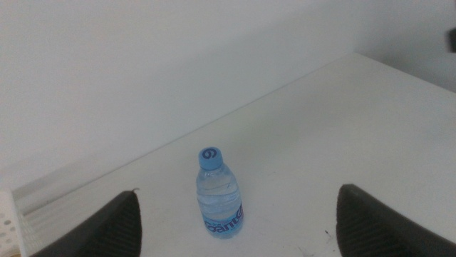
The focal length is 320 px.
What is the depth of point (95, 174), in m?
0.654
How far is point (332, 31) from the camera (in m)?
0.804
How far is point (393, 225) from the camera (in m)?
0.086
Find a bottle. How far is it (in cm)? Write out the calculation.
Location: (217, 188)
Opposite edges: (197, 197), (238, 188)
Span in pixels = √((238 - 197)² + (197 - 188)²) = 42 px
Real span ≈ 6.0 cm
Depth = focal length · real span / span in pixels = 320 · 6.0 / 42 = 45.7 cm
